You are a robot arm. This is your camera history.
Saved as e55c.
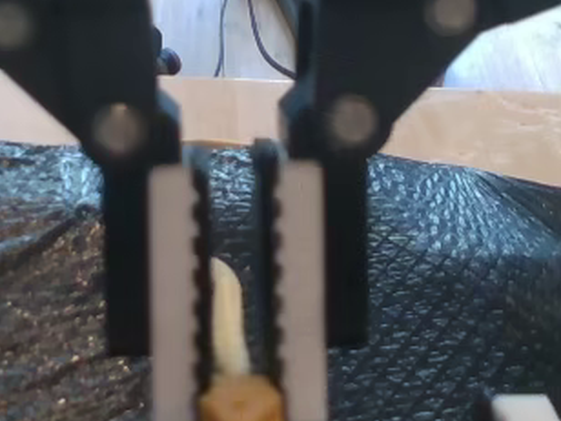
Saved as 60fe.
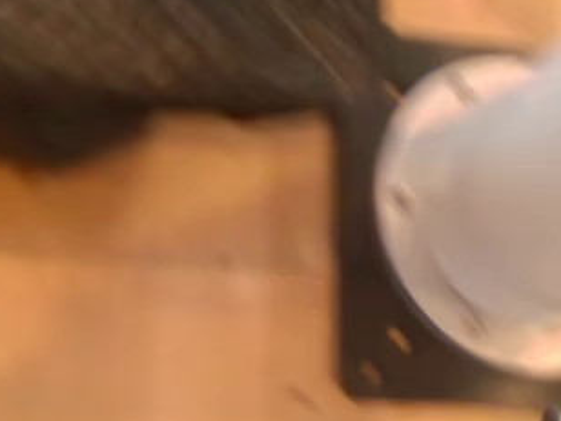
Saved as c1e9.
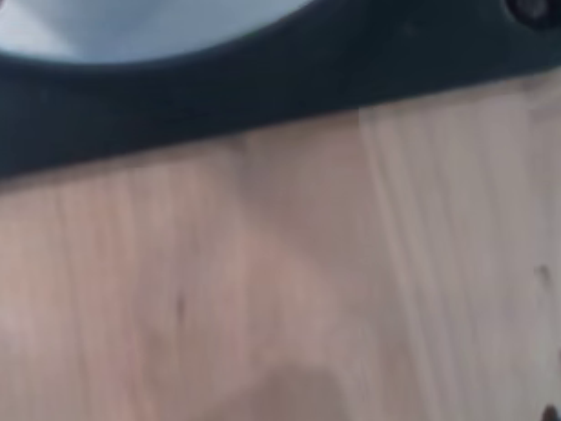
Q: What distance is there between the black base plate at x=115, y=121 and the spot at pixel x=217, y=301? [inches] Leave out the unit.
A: 1.5
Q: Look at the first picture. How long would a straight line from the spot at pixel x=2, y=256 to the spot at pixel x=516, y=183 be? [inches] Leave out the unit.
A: 10.1
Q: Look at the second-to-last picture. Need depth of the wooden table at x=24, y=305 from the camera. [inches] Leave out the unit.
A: 14.7
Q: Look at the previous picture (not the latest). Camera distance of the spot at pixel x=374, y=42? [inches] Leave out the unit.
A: 13.3
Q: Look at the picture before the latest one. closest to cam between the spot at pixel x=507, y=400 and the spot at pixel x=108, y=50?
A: spot at pixel x=108, y=50
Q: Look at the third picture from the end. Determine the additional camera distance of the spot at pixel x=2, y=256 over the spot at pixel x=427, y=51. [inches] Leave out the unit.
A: 12.5
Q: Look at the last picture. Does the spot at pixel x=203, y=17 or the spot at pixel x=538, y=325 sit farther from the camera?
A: spot at pixel x=538, y=325
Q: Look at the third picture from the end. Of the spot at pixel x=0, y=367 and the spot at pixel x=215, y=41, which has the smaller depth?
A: spot at pixel x=0, y=367
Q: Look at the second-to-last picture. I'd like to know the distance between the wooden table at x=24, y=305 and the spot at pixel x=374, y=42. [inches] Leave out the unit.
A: 5.7
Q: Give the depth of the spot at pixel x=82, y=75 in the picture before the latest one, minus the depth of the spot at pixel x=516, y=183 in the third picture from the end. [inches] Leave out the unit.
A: -10.1
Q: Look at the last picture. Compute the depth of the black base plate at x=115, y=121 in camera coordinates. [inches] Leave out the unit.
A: 6.3
